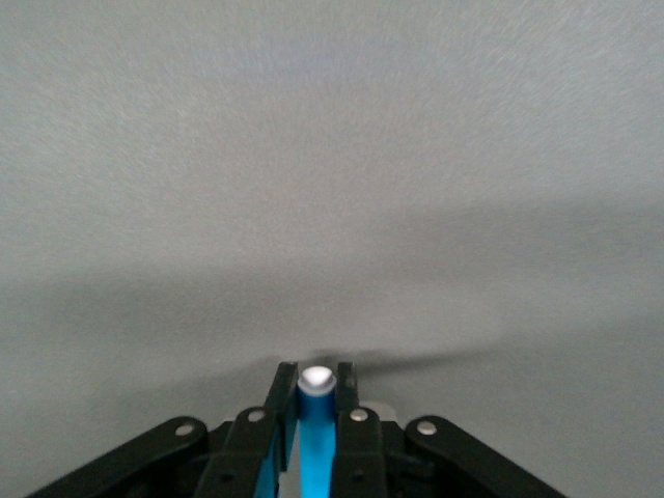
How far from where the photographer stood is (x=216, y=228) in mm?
165

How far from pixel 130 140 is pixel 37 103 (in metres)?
0.039

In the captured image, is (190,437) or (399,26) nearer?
(190,437)

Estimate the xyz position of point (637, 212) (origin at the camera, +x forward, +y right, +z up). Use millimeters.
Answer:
(160, 122, 15)

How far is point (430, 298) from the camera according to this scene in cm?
16.8

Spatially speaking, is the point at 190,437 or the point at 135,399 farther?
the point at 135,399

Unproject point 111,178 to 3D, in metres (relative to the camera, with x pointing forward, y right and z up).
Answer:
(0.162, -0.091, 0.029)

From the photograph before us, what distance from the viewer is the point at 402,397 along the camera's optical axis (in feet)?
0.581

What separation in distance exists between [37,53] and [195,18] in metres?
0.063

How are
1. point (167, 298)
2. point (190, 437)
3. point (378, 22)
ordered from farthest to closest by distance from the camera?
point (167, 298)
point (378, 22)
point (190, 437)

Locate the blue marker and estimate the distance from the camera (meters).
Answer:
(315, 436), 0.151 meters

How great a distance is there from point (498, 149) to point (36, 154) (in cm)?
18.5

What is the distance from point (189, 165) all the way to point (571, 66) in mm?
152

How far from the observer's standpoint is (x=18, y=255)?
0.169 meters

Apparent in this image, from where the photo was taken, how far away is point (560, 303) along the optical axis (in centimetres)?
16.8

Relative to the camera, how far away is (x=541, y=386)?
17.5cm

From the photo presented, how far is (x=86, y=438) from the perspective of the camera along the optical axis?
0.185m

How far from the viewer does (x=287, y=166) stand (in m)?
0.160
